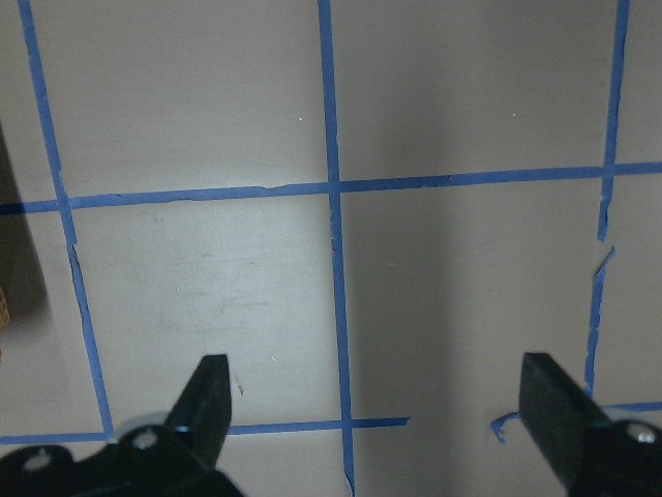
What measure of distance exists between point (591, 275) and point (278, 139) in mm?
305

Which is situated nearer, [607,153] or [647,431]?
[647,431]

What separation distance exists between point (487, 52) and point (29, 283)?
44.8cm

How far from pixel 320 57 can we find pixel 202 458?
13.58 inches

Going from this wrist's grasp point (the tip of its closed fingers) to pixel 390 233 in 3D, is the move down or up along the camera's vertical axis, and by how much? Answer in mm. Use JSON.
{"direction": "up", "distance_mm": 50}

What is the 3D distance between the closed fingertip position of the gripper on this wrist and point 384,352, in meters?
0.31

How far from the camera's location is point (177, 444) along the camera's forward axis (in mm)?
99

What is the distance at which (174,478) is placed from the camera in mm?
82

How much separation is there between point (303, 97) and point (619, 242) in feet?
1.00

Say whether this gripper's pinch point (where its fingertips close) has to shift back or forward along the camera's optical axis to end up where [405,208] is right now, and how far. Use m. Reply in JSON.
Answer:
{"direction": "forward", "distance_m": 0.264}

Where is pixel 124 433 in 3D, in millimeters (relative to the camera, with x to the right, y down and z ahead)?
(-214, 186, 481)

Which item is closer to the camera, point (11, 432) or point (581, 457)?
point (581, 457)

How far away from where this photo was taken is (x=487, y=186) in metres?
0.42

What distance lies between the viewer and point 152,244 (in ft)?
1.42

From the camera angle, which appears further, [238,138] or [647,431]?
[238,138]

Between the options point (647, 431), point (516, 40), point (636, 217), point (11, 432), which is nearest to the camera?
point (647, 431)

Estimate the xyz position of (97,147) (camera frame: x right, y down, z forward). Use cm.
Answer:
(-20.5, -8.4, 40.9)

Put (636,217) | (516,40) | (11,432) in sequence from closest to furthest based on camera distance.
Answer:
1. (516,40)
2. (636,217)
3. (11,432)

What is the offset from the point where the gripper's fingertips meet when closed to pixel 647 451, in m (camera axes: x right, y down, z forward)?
(0.048, 0.001, -0.067)

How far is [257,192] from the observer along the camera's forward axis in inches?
16.51

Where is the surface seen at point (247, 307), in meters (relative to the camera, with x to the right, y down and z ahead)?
(-0.085, 0.056, 0.447)

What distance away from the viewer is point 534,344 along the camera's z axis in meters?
0.46

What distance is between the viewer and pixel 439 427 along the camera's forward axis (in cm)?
47.9

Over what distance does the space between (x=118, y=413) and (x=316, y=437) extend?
0.20 m

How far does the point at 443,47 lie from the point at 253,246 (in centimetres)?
23.1

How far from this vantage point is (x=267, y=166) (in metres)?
0.41

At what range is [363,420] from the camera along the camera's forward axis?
0.48 meters
